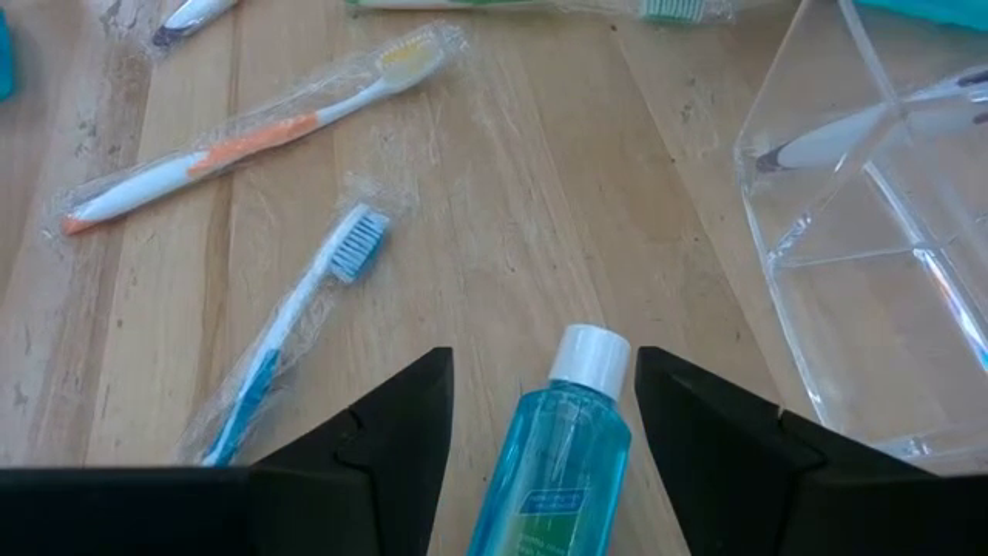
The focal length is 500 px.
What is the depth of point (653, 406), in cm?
9.6
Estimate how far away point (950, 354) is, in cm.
16.0
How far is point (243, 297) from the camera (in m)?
0.192
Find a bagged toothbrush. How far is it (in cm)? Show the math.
Position in the image: (378, 74)
Endpoints: (45, 229), (460, 34)
Apparent size = sqrt((460 - 45)^2 + (229 - 34)^2) = 459 px
Physical size ≈ 20.9 cm
Distance from the camera = focal length * physical size / apparent size = 500 * 20.9 / 459 = 22.8 cm
